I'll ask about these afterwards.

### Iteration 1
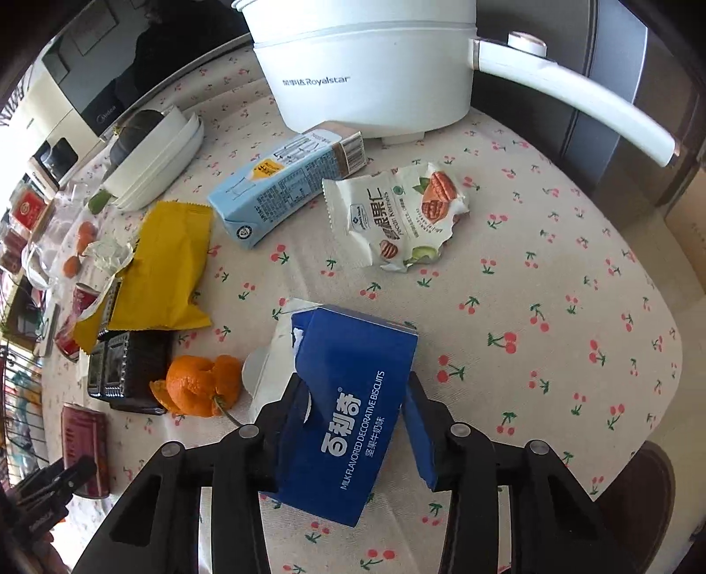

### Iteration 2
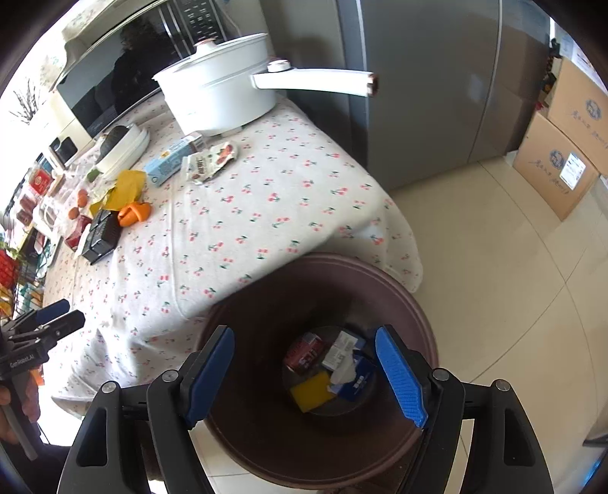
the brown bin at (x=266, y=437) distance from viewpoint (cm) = 24.4
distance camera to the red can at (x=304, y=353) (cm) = 43.0
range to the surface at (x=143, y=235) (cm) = 28.6
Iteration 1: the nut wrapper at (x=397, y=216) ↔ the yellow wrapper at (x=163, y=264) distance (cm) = 16.5
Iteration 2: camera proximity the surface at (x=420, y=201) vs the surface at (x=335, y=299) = surface at (x=335, y=299)
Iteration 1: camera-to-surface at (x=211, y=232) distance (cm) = 20.5
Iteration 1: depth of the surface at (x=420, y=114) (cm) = 18.4
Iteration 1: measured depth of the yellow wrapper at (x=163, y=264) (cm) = 15.4
